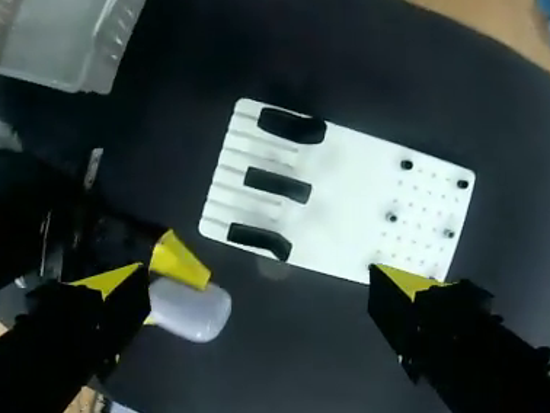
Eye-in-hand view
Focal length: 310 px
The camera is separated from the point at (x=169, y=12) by 315 mm.
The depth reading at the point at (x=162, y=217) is 340 mm.
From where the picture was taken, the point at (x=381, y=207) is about 323 mm away.
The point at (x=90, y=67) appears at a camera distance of 262 mm.
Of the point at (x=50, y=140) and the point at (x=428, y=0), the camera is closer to the point at (x=50, y=140).
